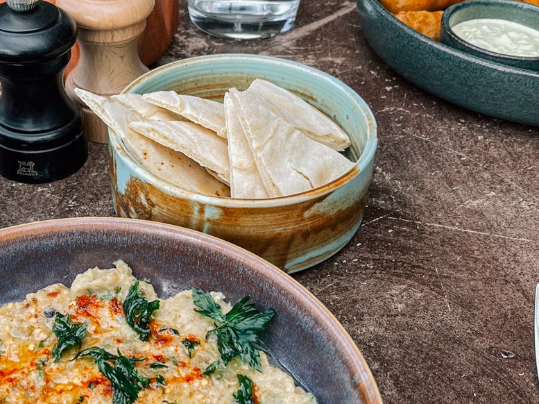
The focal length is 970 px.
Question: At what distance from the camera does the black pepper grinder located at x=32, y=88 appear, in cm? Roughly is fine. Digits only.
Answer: 47

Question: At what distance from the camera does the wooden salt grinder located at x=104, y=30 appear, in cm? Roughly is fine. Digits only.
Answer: 49

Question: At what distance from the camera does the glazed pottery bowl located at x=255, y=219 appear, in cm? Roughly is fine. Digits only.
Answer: 42

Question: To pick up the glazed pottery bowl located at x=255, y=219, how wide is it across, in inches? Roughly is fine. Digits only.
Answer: 5

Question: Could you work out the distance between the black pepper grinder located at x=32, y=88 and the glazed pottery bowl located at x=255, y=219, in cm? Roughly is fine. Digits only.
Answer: 13

